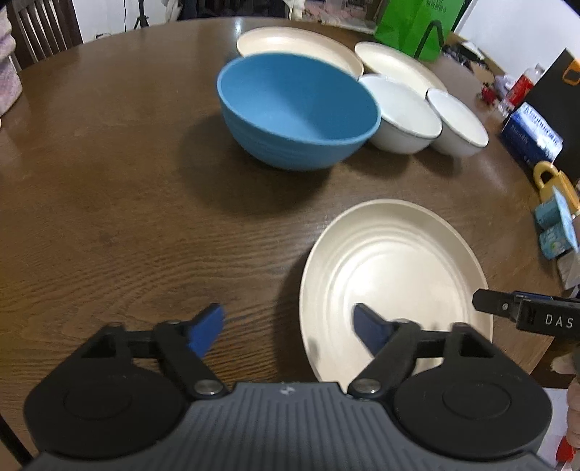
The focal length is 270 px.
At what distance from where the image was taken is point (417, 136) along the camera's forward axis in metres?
0.255

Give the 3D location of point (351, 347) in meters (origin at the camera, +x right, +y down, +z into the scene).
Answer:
(0.052, 0.086, 0.204)

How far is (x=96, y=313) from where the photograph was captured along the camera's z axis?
0.174 metres

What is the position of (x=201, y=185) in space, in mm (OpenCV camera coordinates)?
(-82, -53, 243)

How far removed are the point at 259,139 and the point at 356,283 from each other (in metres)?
0.144

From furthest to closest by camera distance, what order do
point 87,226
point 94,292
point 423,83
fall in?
point 423,83
point 87,226
point 94,292

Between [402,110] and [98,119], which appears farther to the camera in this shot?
[402,110]

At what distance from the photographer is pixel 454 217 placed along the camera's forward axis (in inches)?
11.77

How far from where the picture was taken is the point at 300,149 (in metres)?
0.199

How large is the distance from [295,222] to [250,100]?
0.145 metres

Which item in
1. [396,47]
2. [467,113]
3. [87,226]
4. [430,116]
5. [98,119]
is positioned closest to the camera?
[87,226]

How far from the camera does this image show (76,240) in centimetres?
19.3

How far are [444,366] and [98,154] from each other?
0.334 meters

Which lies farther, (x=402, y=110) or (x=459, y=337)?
(x=402, y=110)

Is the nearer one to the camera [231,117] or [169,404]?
[169,404]

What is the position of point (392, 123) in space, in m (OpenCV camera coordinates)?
(0.110, -0.124, 0.250)

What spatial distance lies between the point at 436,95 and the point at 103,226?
472mm

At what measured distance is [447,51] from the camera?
185.4cm

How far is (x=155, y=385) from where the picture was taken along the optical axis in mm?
56

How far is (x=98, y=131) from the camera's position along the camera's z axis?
24.8cm

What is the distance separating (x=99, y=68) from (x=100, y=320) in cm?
41.7

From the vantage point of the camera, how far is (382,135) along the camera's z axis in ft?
0.897

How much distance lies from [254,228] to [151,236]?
0.091 metres
